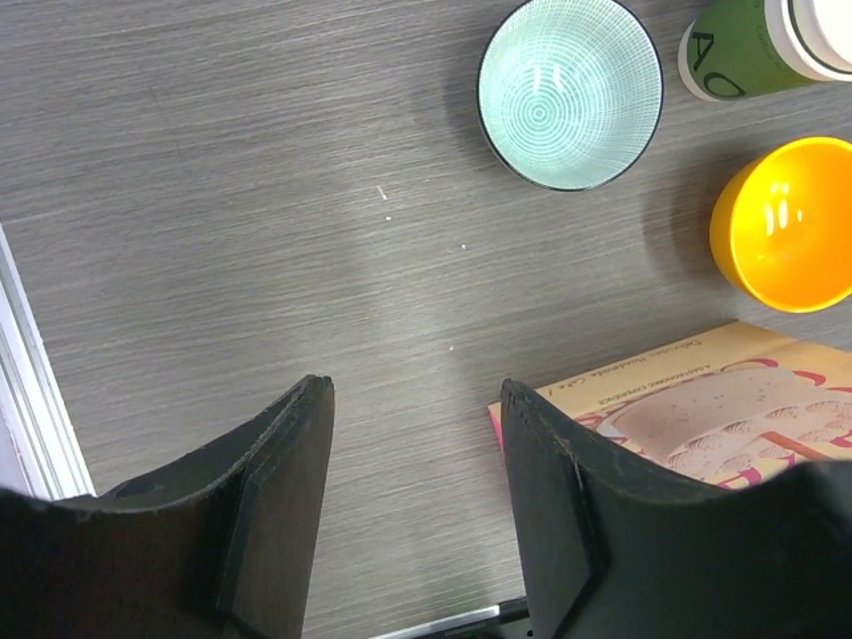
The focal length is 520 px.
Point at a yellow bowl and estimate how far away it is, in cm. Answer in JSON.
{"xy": [782, 216], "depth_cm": 37.0}
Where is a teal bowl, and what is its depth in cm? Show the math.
Pixel: (569, 85)
Edges: (477, 95), (662, 95)
Apparent size = 662 - 477 = 185 px
Physical size ≈ 11.1 cm
Distance = focal length × physical size / apparent size = 520 × 11.1 / 185 = 31.2 cm
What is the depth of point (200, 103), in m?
0.333
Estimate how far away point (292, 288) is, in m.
0.359
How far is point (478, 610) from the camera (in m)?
0.419
